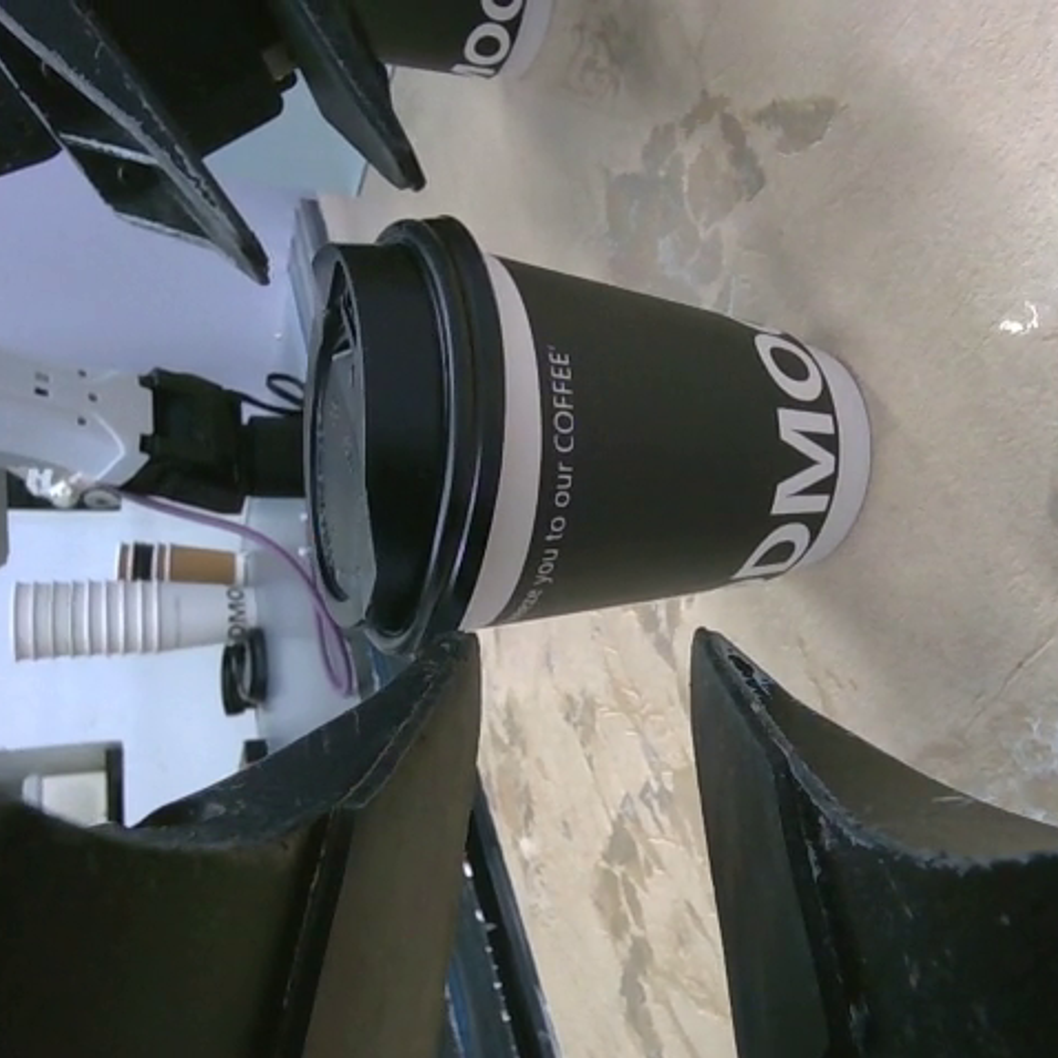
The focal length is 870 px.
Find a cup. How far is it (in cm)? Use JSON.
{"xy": [541, 443], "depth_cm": 15.3}
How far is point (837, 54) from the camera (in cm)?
21.6
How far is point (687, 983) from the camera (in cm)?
28.1
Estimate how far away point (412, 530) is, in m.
0.15
